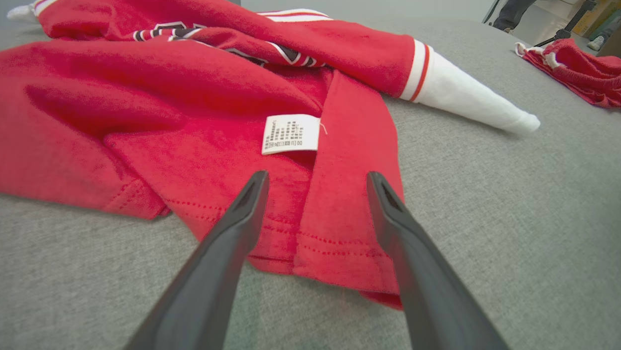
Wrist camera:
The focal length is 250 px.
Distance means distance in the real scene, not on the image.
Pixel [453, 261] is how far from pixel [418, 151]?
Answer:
Estimated: 3.0 inches.
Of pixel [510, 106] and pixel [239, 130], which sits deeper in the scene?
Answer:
pixel [510, 106]
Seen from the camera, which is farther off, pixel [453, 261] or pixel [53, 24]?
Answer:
Pixel [53, 24] sits farther back.
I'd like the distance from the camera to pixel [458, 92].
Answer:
It's 7.1 inches away.
